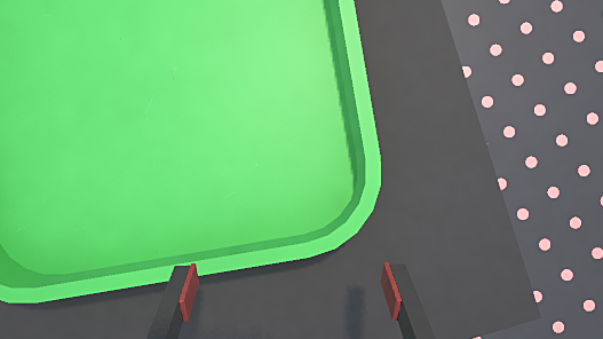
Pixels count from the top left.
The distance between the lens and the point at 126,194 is 18.6 centimeters.
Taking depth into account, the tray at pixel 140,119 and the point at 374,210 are 13.8 centimeters apart.
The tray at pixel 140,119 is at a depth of 18.7 centimeters.
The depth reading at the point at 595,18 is 19.9 centimeters.
